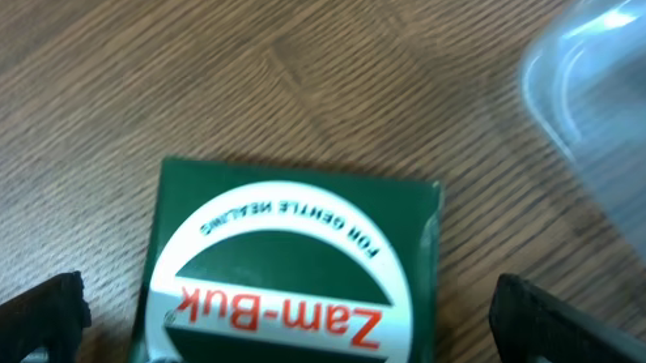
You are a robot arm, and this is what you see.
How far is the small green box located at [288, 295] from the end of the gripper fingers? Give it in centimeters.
0.5 cm from the fingertips.
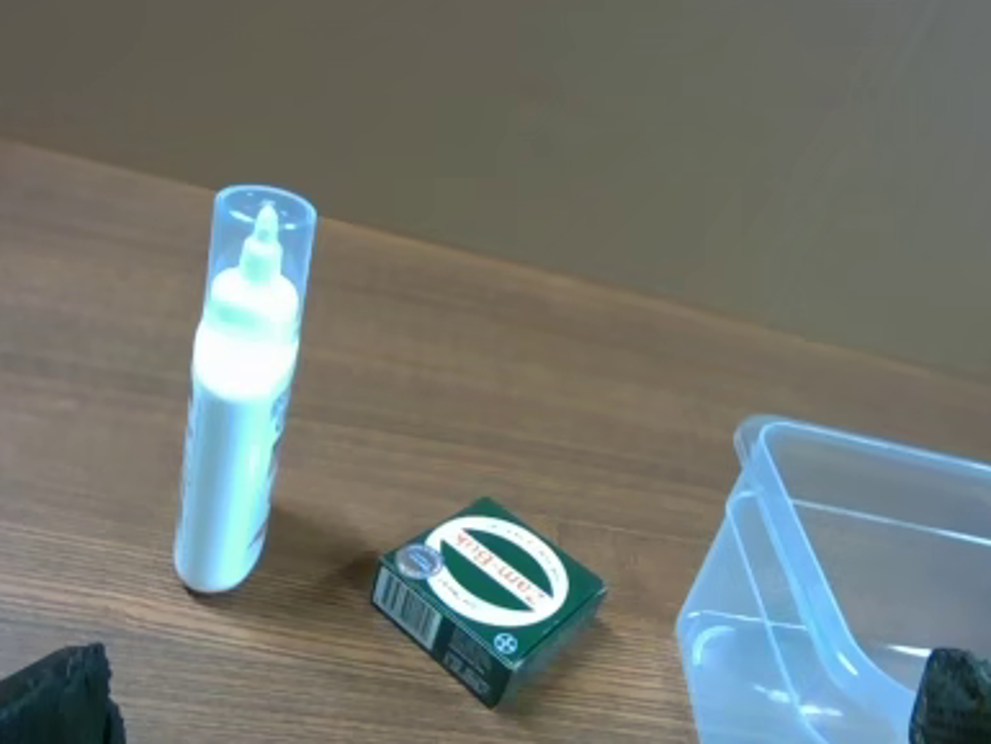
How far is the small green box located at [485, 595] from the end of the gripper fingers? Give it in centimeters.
20.5 cm from the fingertips.
